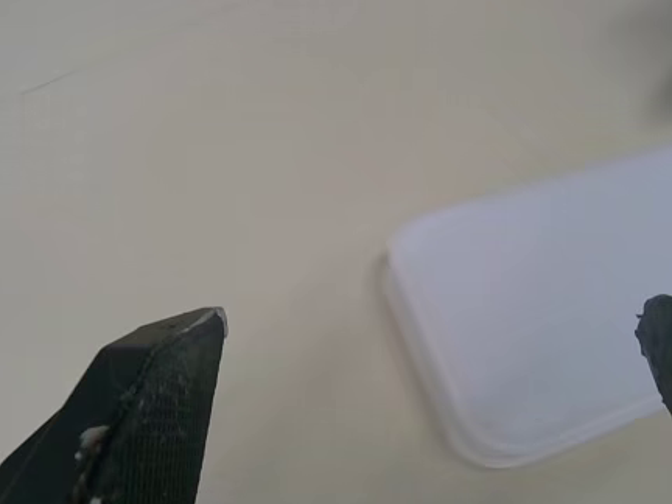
The spot at pixel (391,385) is it farther from camera than the spot at pixel (663,305)? Answer: Yes
Estimate the distance from the camera to the spot at pixel (665,89). Answer: 285 mm
the depth at the spot at pixel (215,358)? Answer: 99 mm
Of the spot at pixel (439,363) and the spot at pixel (243,10), which lies nearer to the camera? Answer: The spot at pixel (439,363)
Work out how far the spot at pixel (451,433) is from the camera's viewpoint. Answer: 197 mm
